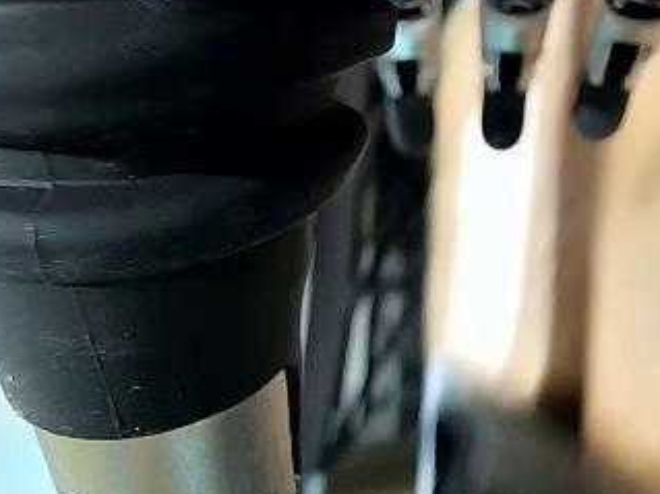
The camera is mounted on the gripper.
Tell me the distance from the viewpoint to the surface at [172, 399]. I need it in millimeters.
It's about 79 mm away.

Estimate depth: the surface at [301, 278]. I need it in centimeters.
That's 8.0 cm.

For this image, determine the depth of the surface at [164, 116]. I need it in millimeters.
Depth: 55 mm.

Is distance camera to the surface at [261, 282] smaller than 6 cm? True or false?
false

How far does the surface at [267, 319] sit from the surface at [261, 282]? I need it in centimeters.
That's roughly 0.6 cm.

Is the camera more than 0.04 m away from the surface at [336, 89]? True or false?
true

